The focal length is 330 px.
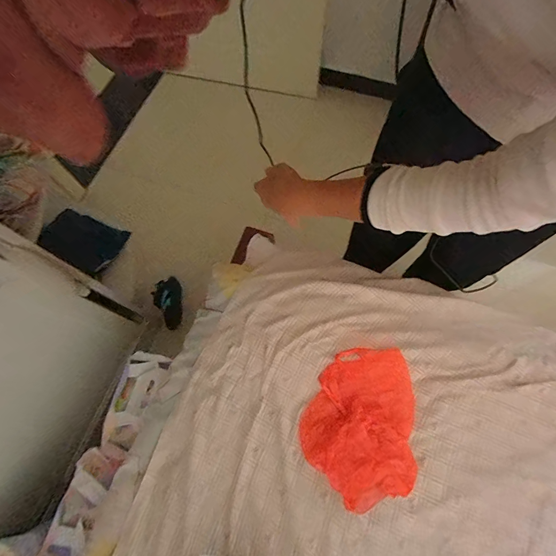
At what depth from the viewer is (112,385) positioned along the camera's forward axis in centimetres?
104.7

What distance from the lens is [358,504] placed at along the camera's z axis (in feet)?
1.82

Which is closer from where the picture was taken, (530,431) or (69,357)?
(530,431)

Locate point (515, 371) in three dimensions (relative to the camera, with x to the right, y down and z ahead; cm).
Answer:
(45.7, 18.1, 62.7)

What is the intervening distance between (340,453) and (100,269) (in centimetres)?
104.0

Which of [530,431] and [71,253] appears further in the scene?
[71,253]

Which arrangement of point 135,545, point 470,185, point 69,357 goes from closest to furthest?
point 470,185, point 135,545, point 69,357

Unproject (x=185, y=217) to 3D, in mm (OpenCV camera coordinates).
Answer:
(-397, -259, 1401)

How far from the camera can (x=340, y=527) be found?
0.55 metres

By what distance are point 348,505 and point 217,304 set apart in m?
0.43

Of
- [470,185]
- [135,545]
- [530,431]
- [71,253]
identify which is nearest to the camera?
[470,185]

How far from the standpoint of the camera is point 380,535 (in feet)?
1.78

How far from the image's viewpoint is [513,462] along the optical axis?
0.60 meters

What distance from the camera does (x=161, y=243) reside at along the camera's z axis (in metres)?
1.34

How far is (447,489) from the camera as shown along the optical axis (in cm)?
57.4

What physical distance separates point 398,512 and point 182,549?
0.37 metres

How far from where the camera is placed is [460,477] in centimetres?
58.4

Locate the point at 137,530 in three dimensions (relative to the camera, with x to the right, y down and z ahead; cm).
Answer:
(-23.8, 42.5, 54.9)

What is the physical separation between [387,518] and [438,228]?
0.51 metres

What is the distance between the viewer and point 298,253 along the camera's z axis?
28.70 inches

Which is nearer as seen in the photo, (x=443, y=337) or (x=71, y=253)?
(x=443, y=337)

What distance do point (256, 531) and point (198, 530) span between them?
0.318 feet

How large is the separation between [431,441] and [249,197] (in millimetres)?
1168
